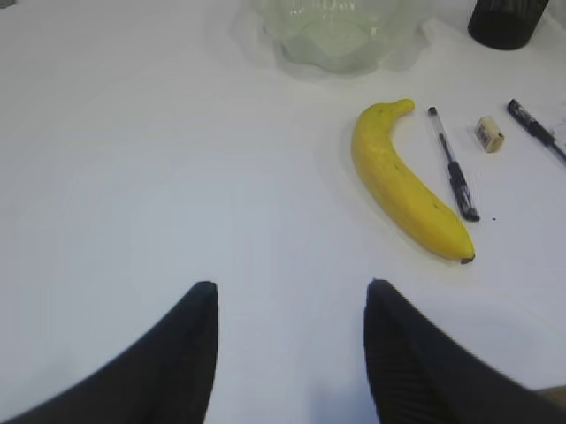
### is the gripper right of the banana at (401, 180)
(Y/N)
N

### How much farther forward along the approach axis is the banana at (401, 180) than the fingertips? Roughly is fine.
26 centimetres

